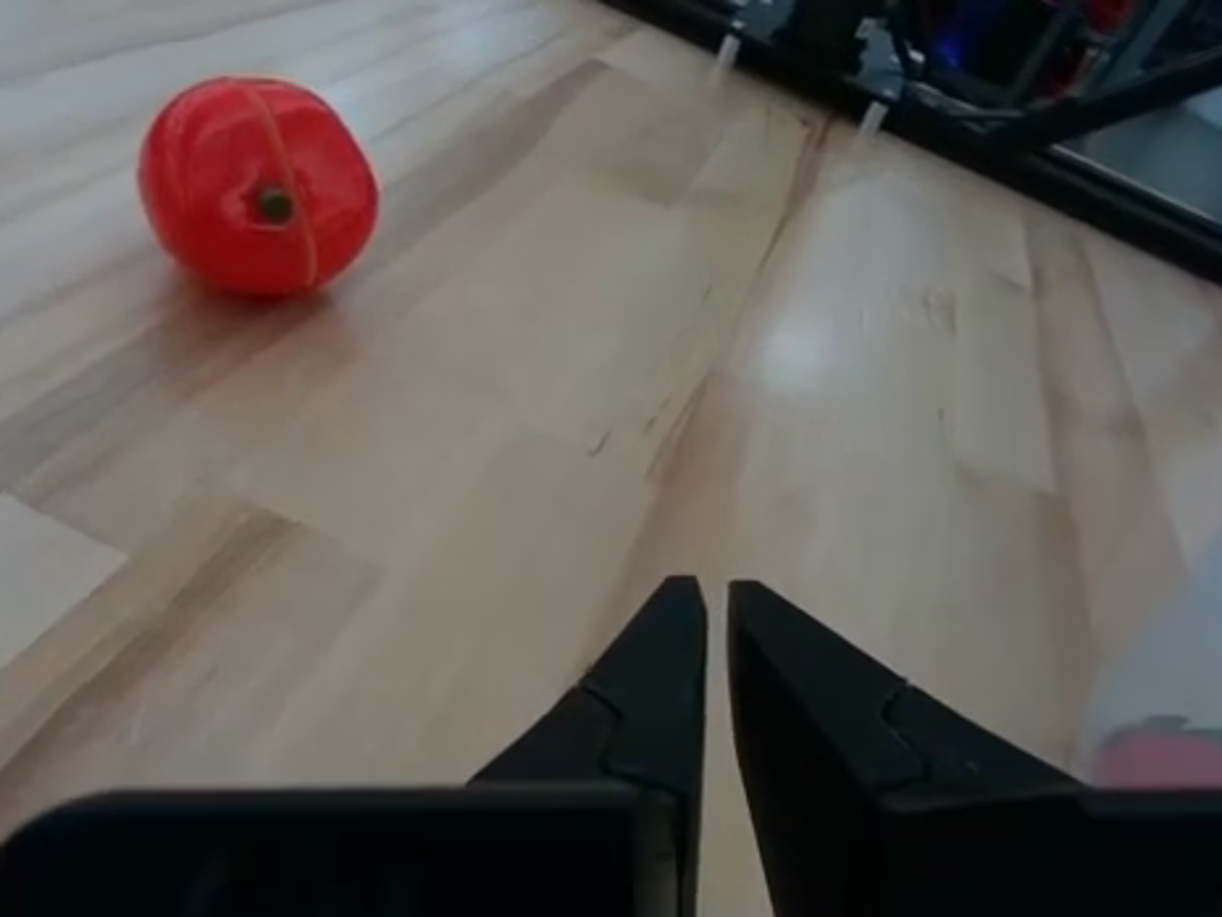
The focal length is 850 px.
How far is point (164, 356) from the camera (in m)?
0.218
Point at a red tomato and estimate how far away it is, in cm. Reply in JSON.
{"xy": [256, 182], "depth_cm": 21.4}
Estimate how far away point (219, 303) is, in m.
0.239
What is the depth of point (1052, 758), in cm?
21.9
